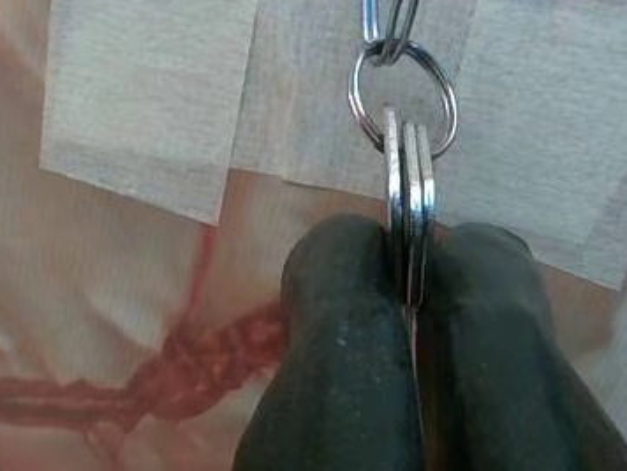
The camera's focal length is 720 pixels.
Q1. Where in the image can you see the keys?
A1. [407, 193]

